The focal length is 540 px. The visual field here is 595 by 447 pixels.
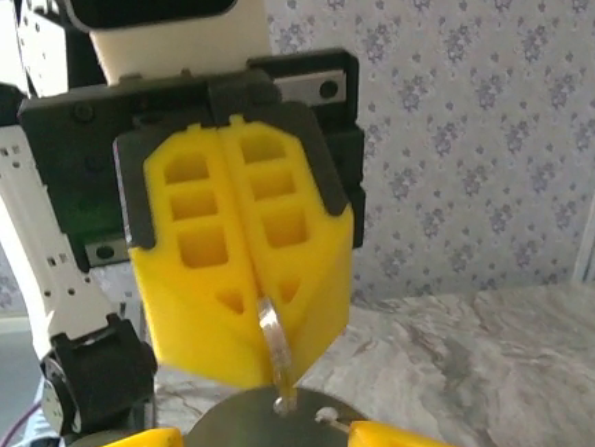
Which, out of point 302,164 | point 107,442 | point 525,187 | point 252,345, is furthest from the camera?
point 525,187

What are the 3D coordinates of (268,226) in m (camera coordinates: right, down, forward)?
(-0.007, 0.001, 0.122)

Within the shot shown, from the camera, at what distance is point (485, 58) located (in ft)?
2.522

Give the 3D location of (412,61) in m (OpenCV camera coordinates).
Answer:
(0.154, -0.218, 0.745)

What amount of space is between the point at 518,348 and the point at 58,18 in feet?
2.123

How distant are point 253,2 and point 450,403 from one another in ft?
1.756

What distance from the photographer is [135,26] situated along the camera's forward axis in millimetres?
145

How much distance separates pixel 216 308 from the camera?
107 mm

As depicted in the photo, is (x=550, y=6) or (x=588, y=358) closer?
(x=588, y=358)

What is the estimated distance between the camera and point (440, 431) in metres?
0.549

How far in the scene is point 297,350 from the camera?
0.109 metres

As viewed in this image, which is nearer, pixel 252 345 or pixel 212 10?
pixel 252 345

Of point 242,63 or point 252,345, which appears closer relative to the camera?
point 252,345

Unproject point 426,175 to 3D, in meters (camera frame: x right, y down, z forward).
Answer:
(0.189, -0.070, 0.811)

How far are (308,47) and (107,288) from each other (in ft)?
1.414

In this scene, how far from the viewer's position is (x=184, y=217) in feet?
0.409

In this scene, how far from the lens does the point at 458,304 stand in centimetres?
79.6

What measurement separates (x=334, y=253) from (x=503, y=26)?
74.7cm

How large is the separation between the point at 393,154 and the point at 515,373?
13.11 inches

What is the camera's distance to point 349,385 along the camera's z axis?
0.611 metres

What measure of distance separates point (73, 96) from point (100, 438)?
355 millimetres

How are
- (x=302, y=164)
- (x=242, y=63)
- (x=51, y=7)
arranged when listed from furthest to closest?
1. (x=51, y=7)
2. (x=242, y=63)
3. (x=302, y=164)

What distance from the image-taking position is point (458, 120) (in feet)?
2.597
